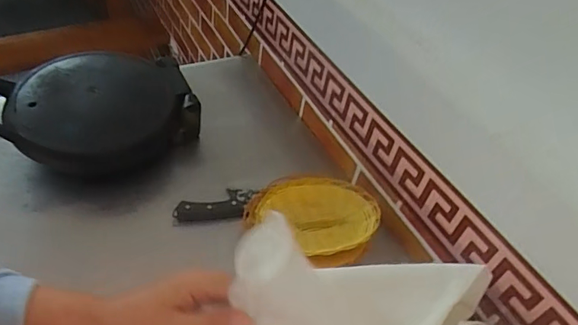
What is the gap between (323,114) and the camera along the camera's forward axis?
3.114 feet

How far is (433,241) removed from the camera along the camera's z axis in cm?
74.7

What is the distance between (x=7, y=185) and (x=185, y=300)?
606 mm

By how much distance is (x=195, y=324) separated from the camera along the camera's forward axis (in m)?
0.341

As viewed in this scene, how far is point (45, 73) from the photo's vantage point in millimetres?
866

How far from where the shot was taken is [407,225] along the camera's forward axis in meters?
0.785

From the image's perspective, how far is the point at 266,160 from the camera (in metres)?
0.977

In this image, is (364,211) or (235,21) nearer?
(364,211)

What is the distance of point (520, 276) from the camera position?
62.6 centimetres

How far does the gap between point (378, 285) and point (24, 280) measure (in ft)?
1.375

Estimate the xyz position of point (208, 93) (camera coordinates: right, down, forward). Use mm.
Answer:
(-183, -154, 1024)

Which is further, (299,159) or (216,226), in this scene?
(299,159)

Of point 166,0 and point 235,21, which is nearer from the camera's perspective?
point 235,21

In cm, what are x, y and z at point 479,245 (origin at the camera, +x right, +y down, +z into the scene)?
(25.5, 11.6, 67.1)

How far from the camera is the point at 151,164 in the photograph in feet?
2.529

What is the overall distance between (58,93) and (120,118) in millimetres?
129

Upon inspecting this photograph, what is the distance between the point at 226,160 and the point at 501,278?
547mm

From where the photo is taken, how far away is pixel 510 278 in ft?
2.088

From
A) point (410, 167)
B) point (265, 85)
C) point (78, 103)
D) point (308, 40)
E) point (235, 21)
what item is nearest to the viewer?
point (410, 167)

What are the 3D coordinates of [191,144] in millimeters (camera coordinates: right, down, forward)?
(-199, -36, 908)

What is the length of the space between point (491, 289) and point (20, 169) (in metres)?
0.798

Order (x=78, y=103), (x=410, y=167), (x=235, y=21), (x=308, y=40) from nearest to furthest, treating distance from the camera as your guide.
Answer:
(x=410, y=167)
(x=78, y=103)
(x=308, y=40)
(x=235, y=21)

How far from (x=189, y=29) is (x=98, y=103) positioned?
86.1 centimetres
